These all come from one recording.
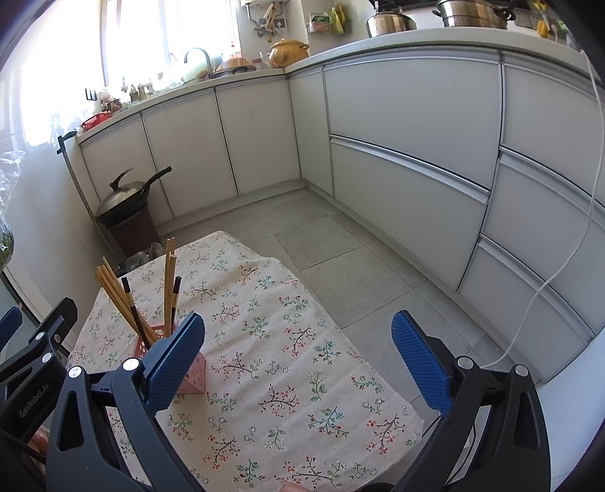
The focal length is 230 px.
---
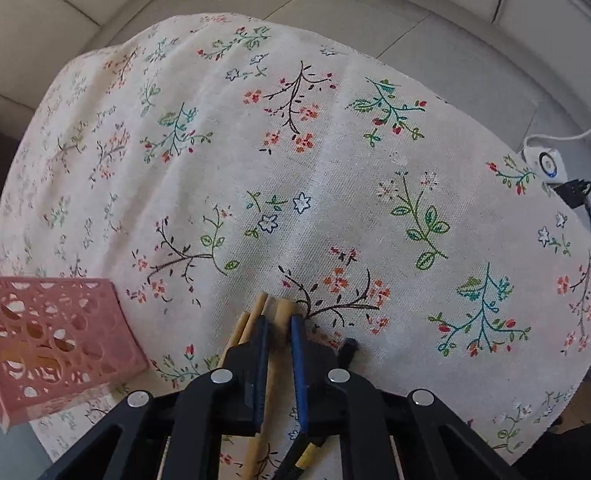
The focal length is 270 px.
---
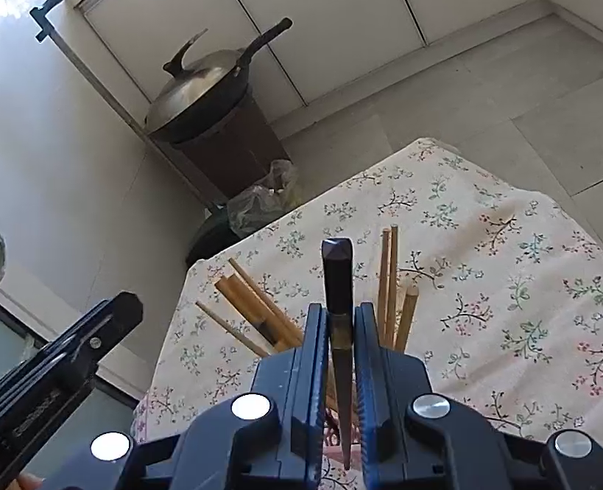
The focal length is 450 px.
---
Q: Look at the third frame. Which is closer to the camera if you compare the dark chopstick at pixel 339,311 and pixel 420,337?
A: The dark chopstick at pixel 339,311
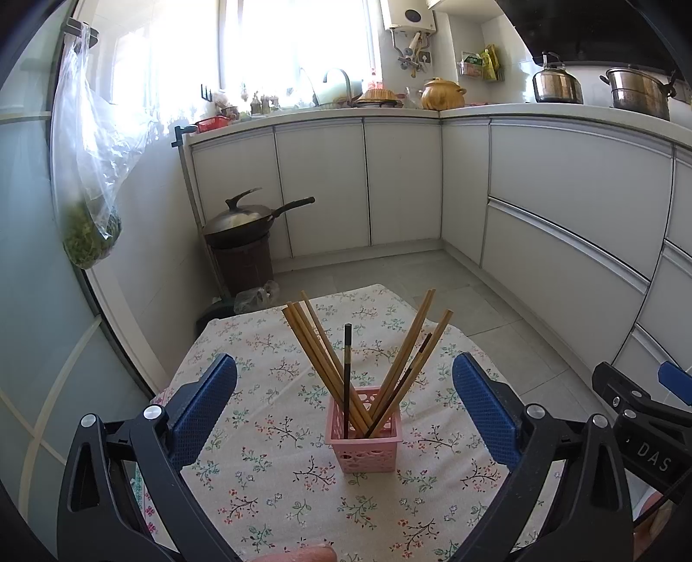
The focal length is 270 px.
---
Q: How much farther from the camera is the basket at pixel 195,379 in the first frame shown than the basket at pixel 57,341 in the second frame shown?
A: 18.9 centimetres
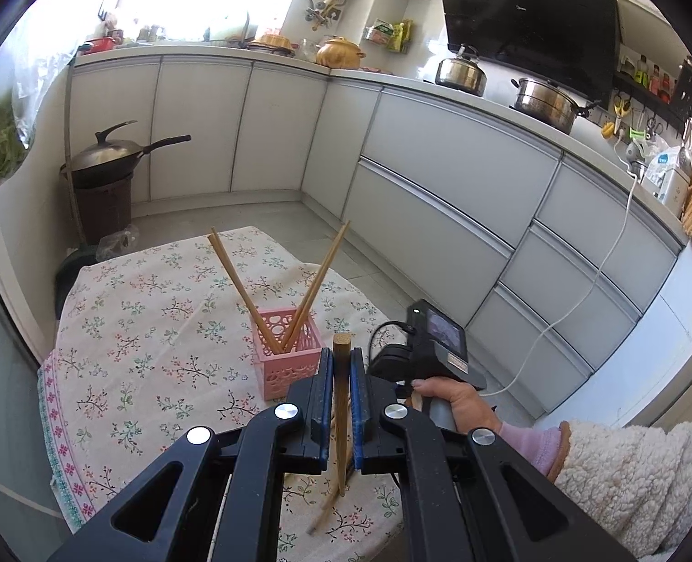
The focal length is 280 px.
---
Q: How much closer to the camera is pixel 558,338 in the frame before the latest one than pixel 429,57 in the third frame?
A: 59.3 centimetres
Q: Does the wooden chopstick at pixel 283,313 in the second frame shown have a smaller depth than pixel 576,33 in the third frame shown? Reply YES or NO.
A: YES
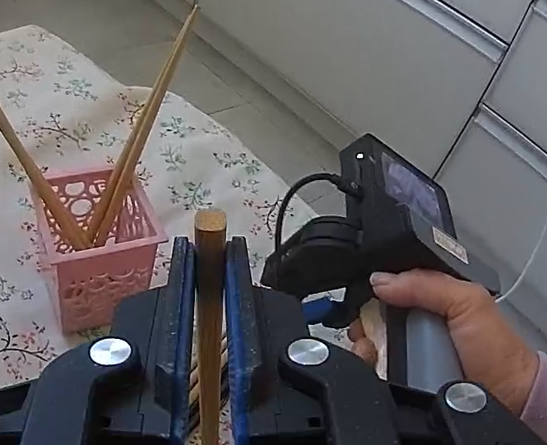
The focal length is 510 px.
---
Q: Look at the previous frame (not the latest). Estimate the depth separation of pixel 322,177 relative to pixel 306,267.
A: Approx. 73.1 centimetres
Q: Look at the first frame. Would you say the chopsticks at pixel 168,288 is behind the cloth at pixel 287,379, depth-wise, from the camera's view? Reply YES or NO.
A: NO
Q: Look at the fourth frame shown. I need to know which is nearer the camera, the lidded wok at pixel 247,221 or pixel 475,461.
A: Pixel 475,461
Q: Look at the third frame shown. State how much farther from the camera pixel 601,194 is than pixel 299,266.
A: Approx. 9.9 centimetres
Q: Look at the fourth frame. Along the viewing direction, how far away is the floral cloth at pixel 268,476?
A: Approx. 27.5 centimetres
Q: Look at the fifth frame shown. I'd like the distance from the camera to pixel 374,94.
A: Approx. 96.3 centimetres
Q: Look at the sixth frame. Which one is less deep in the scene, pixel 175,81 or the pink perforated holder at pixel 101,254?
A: The pink perforated holder at pixel 101,254
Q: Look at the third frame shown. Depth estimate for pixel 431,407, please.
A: Approx. 7.7 centimetres
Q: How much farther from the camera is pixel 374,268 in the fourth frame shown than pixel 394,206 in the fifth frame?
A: 31.5 centimetres
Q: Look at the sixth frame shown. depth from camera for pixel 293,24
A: Approx. 100.6 centimetres
